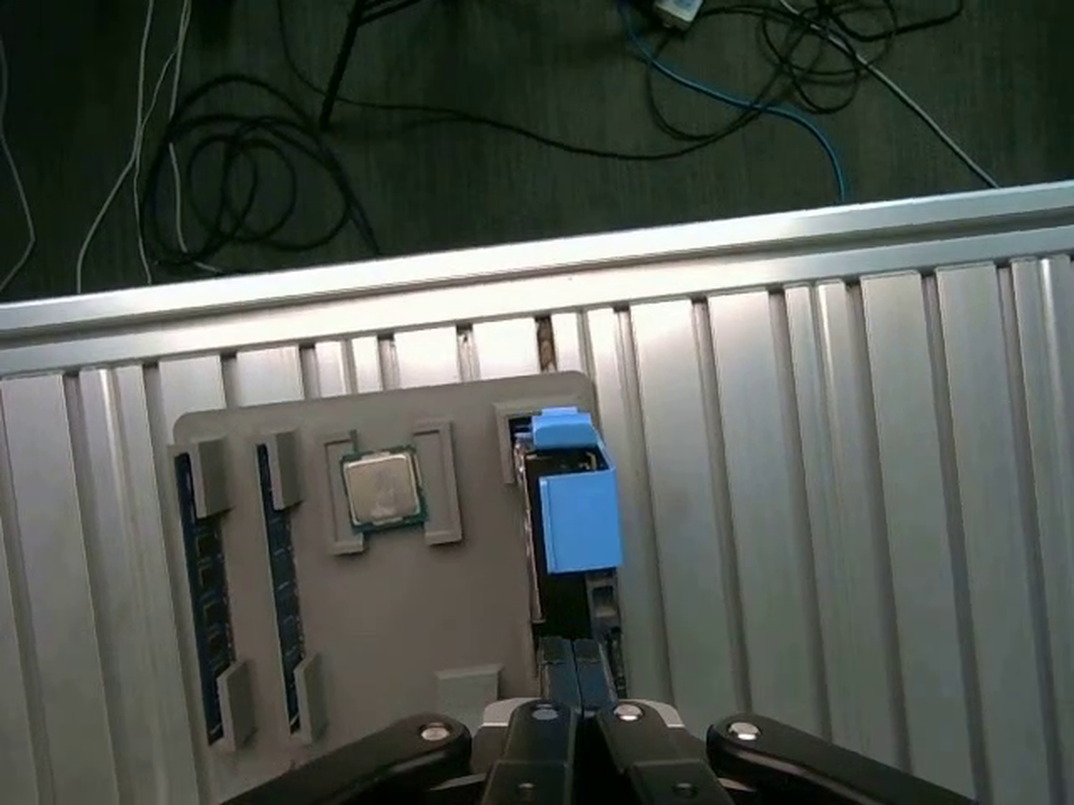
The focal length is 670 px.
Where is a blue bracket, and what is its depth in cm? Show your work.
Location: (579, 502)
Opposite edges: (568, 408), (587, 569)
Size in pixels = √((587 − 568)² + (569 − 408)²) = 162 px
Actual size ≈ 4.4 cm
Depth = focal length × actual size ÷ size in pixels = 670 × 4.4 ÷ 162 = 18.2 cm
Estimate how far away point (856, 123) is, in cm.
119.0
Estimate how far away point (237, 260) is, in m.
1.19
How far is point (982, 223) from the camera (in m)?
0.34
